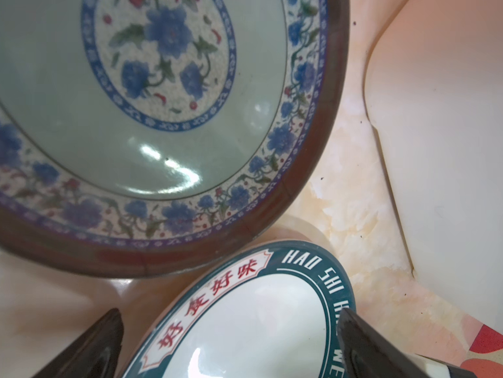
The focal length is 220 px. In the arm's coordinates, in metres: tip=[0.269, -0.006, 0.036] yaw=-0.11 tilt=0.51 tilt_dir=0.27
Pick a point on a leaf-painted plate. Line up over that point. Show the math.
Leaf-painted plate: at (127, 127)
Going straight down, the gripper lands at: (212, 293)
Error right in the picture: about -0.029 m
Error up in the picture: about 0.073 m
Picture right, in the arm's axes = (cos(yaw), sin(yaw)) = (cos(-0.11), sin(-0.11)) = (0.994, -0.110)
Picture up, in the arm's axes = (-sin(yaw), cos(yaw)) = (0.110, 0.994)
Move = error right * picture right + error up * picture up = -0.029 * (0.994, -0.110) + 0.073 * (0.110, 0.994) = (-0.021, 0.076) m
New position = tip + move = (0.269, -0.006) + (-0.021, 0.076) = (0.248, 0.070) m
Length of the move = sqrt((-0.021)^2 + 0.076^2) = 0.079 m
Already lined up (within 0.02 m)? 0.079 >= 0.02, so no
